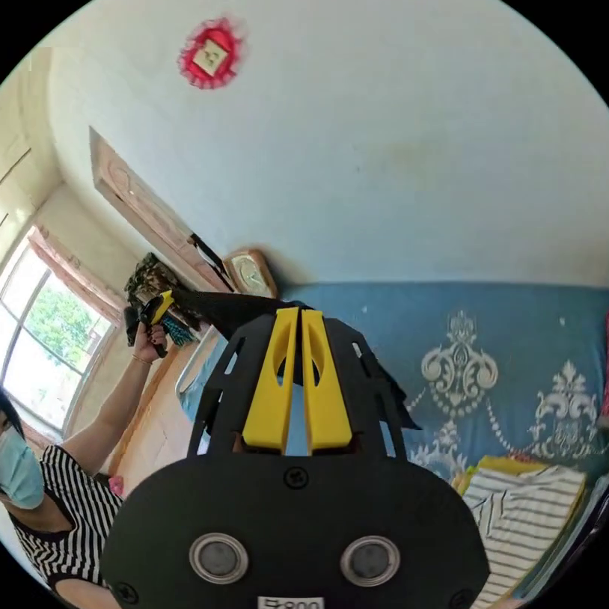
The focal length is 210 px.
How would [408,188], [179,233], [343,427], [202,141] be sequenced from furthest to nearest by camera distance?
[179,233] → [202,141] → [408,188] → [343,427]

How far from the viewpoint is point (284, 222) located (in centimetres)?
89.7

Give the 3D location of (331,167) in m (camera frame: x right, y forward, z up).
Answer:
(0.087, 0.593, 0.441)

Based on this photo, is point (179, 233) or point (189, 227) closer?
point (189, 227)

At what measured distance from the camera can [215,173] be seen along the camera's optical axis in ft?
2.635

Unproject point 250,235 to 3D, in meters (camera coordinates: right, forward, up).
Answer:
(-0.292, 1.081, 0.378)

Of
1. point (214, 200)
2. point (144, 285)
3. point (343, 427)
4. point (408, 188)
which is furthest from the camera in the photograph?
point (144, 285)

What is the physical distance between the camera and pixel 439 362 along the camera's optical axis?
1.807 ft

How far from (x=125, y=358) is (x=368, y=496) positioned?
385.0 centimetres

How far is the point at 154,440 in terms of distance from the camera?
202.6cm

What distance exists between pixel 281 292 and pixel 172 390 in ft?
8.261

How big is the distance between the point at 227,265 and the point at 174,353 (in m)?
2.594

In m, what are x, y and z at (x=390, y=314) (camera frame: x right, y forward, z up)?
(0.331, 0.762, -0.035)

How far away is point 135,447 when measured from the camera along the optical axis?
2179 millimetres

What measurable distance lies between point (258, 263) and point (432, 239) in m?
0.885

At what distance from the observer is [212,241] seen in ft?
4.322

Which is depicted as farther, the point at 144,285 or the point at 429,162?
the point at 144,285

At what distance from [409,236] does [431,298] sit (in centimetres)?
24.2

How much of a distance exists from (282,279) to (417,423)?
1.062 meters

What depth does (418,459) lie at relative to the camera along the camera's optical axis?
40.9 centimetres

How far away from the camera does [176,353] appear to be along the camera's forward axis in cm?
305.0

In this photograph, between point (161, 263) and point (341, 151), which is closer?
point (341, 151)

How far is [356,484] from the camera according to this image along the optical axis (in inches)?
1.59
